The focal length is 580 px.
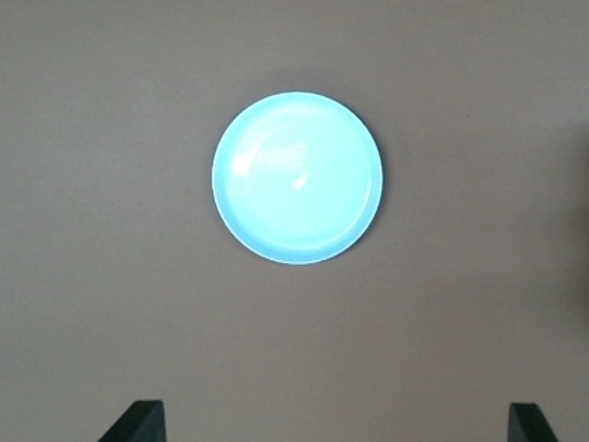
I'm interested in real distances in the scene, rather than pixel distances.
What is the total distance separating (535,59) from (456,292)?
0.269 metres

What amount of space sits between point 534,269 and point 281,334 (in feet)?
0.955

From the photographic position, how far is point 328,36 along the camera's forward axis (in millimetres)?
637

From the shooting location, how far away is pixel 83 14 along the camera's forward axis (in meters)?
0.680

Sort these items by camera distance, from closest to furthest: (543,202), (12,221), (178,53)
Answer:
(543,202), (178,53), (12,221)

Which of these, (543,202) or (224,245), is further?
(224,245)

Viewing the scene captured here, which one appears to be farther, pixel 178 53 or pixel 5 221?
pixel 5 221

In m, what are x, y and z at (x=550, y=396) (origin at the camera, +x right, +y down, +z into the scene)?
(0.286, 0.197, 0.621)

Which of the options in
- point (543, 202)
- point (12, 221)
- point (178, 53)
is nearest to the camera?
point (543, 202)

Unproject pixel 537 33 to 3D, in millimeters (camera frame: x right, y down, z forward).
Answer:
(262, -203, 599)

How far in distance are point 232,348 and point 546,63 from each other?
18.52 inches

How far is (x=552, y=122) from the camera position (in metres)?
0.602

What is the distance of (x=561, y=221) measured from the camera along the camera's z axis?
0.607m

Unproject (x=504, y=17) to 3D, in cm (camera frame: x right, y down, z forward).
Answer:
(22.7, -22.1, 60.4)

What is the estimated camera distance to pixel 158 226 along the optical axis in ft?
2.236

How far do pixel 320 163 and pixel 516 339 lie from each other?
292mm

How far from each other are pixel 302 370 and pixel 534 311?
26.8cm

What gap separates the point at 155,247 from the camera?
0.684 meters

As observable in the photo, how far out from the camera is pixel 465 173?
0.621 meters

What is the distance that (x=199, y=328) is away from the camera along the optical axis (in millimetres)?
681

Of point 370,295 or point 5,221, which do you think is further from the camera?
point 5,221

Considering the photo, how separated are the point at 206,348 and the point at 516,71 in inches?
18.22

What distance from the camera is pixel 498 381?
62.9 cm
